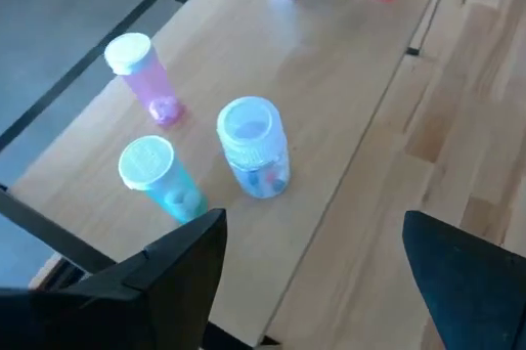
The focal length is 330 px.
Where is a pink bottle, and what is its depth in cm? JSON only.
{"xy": [131, 57], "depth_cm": 18.3}
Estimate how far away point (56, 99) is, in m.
1.570
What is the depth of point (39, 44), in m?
1.745
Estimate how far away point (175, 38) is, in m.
0.275
